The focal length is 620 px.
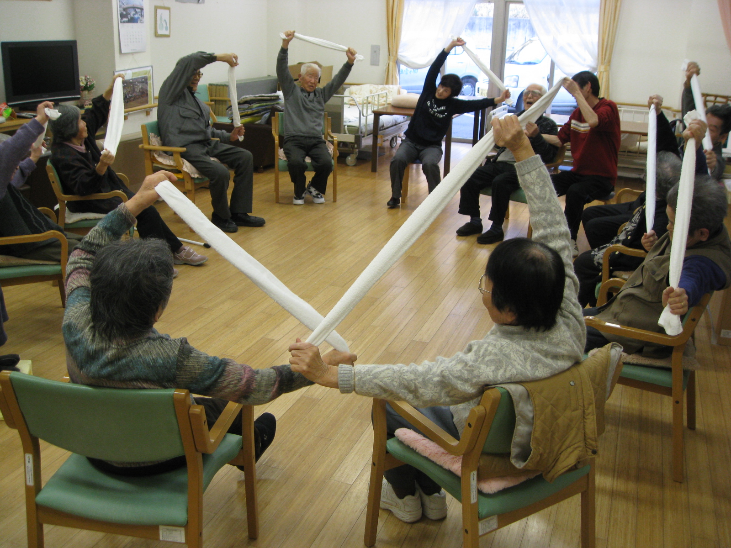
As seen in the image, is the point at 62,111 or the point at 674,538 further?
the point at 62,111

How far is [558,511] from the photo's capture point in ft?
6.98

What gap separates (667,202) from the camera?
2.46 meters

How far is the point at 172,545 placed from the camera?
1926 mm

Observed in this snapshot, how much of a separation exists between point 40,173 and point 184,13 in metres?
2.77

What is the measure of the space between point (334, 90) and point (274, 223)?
1.51m

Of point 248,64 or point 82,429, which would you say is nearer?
point 82,429

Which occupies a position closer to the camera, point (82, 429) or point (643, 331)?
point (82, 429)

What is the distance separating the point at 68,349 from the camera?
152 cm

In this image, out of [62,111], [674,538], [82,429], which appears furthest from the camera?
[62,111]

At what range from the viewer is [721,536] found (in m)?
2.02

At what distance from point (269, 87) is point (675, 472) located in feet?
22.3

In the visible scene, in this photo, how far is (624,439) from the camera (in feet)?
8.30

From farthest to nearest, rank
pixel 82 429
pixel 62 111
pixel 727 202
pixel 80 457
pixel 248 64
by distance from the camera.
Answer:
pixel 248 64
pixel 62 111
pixel 727 202
pixel 80 457
pixel 82 429

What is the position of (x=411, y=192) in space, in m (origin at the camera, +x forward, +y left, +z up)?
(6.36, -0.47, 0.83)

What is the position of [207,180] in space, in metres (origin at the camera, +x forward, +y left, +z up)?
(5.06, 1.28, 0.76)

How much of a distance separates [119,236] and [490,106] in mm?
4710

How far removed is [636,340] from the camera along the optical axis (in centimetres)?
236

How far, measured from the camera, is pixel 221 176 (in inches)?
190

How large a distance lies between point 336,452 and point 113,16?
449cm

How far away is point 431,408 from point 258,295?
2.11 meters

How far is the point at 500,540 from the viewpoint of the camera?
2.00 m

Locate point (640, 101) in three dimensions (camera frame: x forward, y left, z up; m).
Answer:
(7.45, -3.29, 2.07)
